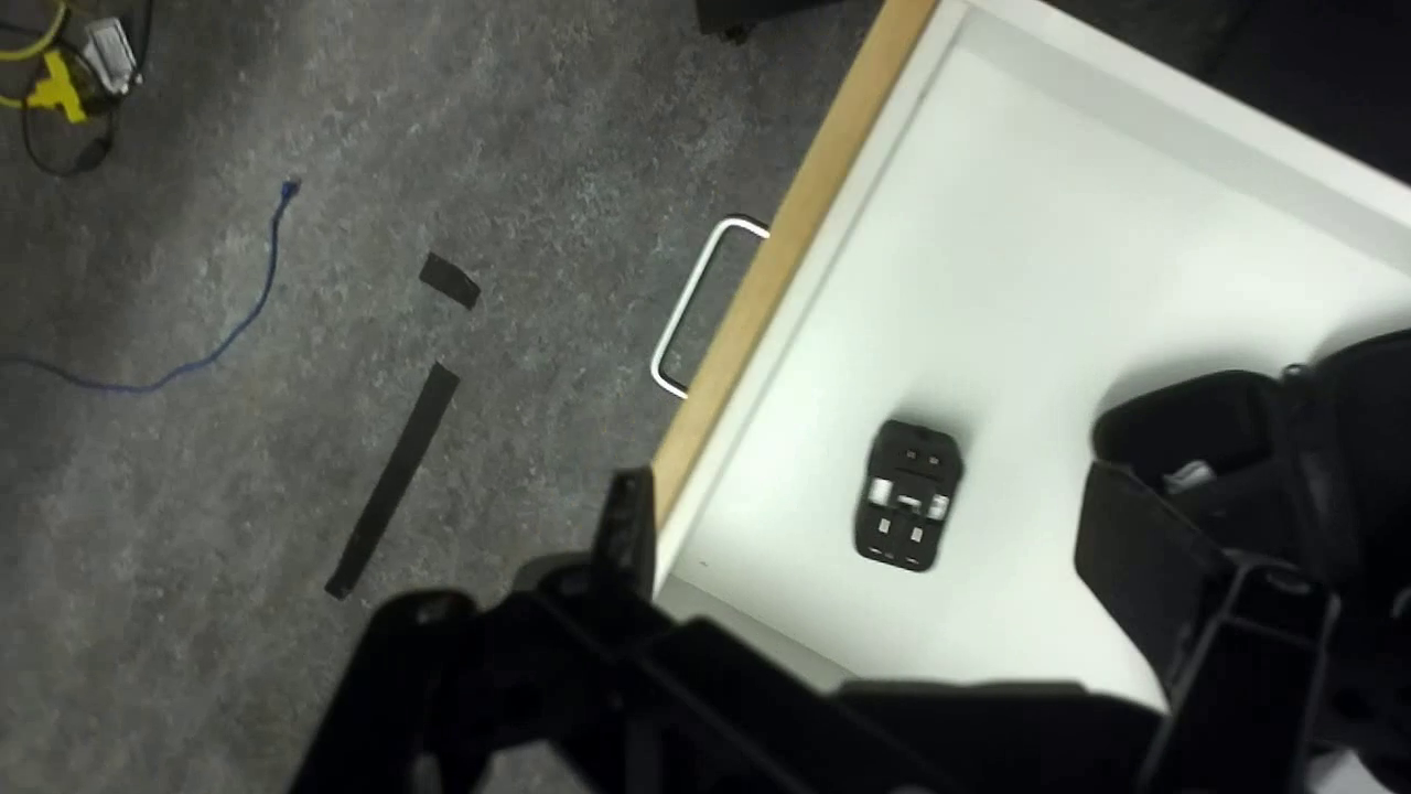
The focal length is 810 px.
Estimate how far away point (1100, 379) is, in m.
0.465
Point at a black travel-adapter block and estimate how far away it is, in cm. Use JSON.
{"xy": [908, 496], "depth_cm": 46.4}
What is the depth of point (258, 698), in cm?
157.4
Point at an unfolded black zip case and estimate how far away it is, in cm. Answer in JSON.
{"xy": [1189, 418], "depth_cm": 44.7}
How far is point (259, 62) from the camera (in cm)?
128.6
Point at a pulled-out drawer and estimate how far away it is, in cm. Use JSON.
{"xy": [1026, 221], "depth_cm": 45.2}
